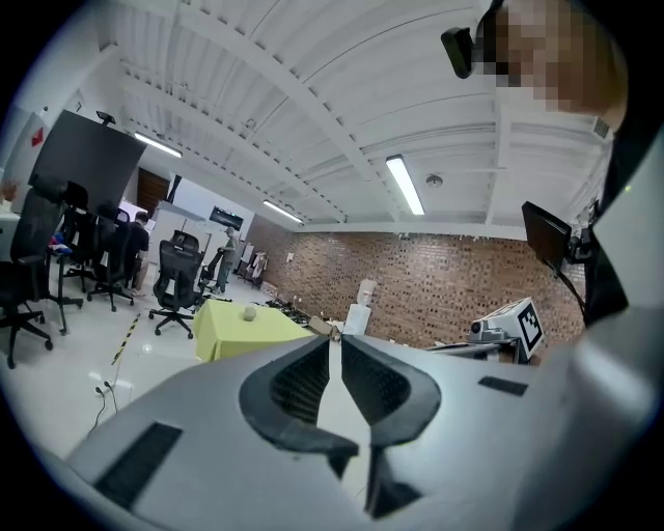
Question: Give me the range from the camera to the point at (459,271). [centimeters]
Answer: 214.9 centimeters

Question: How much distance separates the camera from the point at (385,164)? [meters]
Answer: 2.003 meters

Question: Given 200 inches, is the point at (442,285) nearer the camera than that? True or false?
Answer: true

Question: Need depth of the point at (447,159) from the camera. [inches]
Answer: 59.2 inches

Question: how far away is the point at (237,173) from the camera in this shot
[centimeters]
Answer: 321.7 centimeters

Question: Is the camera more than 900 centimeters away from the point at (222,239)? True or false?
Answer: false

